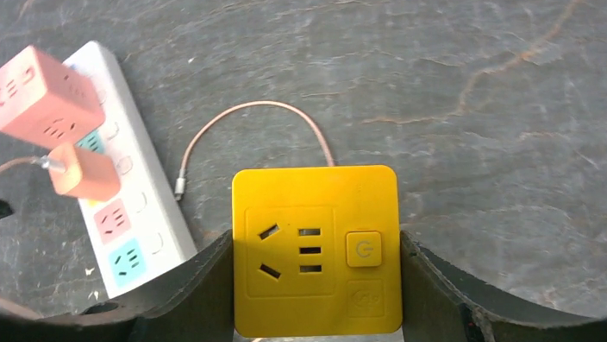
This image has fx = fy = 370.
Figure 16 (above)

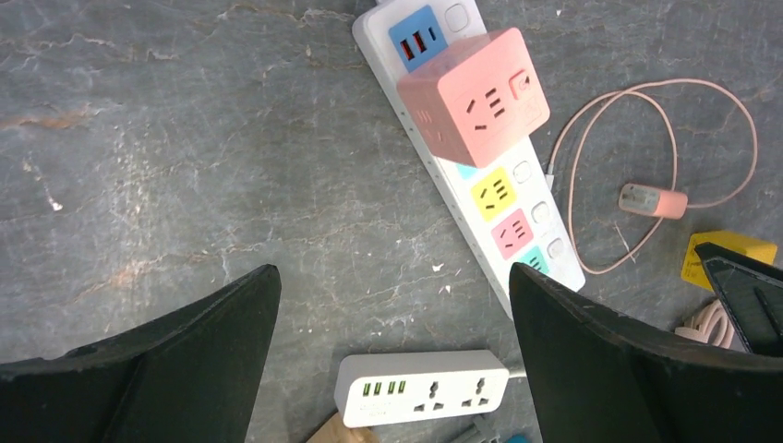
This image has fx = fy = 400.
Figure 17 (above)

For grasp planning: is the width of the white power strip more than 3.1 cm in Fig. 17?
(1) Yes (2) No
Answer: (1)
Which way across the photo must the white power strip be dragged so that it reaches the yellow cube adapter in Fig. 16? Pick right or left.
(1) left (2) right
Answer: (2)
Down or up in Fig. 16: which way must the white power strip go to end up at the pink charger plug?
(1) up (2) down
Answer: (1)
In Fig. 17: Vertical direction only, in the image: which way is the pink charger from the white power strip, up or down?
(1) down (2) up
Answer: (2)
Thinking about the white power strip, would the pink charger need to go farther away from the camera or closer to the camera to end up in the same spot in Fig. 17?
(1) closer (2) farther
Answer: (2)
